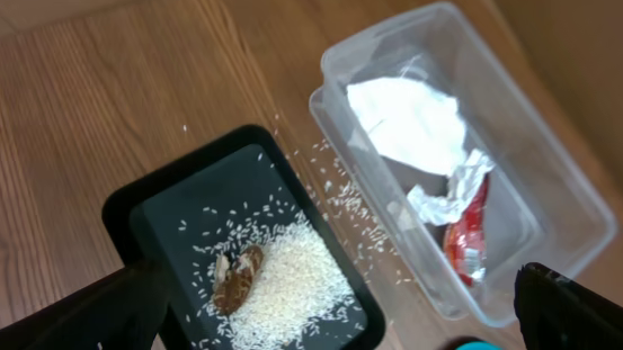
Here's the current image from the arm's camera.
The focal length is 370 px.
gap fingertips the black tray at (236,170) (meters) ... 0.358
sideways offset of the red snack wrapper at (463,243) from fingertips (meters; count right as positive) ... 0.141
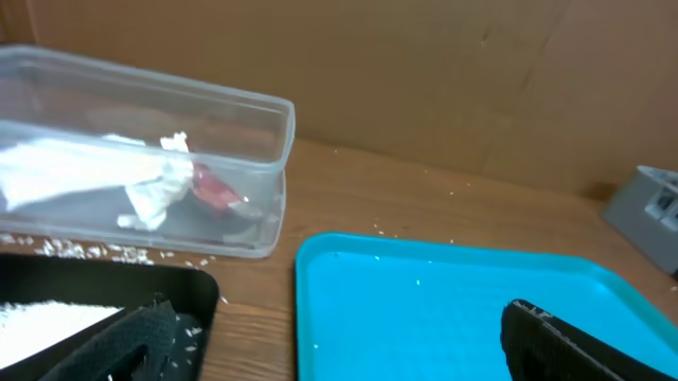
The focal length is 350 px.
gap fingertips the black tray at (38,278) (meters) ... 0.257
